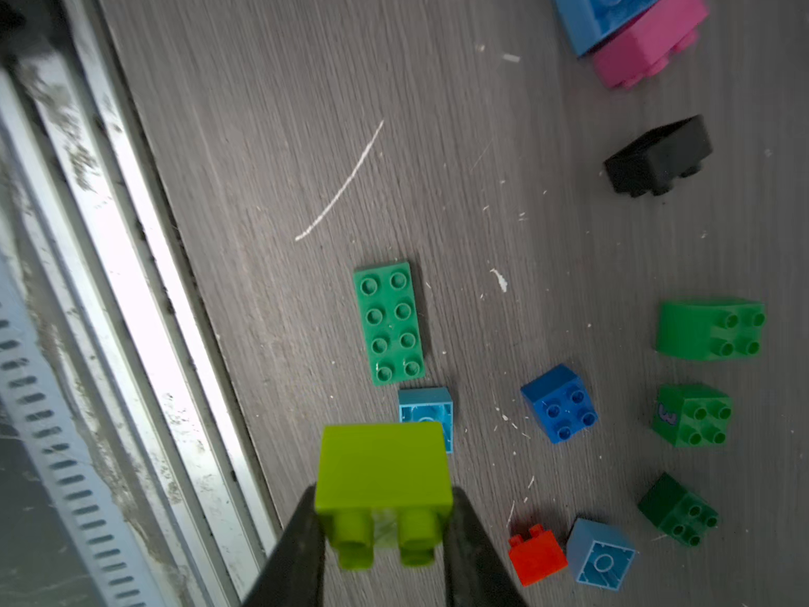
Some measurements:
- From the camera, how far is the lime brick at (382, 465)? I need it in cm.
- 7.9cm
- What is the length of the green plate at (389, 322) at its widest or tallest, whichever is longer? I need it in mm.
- 63mm
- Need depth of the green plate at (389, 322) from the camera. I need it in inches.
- 7.8in
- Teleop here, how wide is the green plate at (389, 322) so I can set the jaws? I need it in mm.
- 31mm
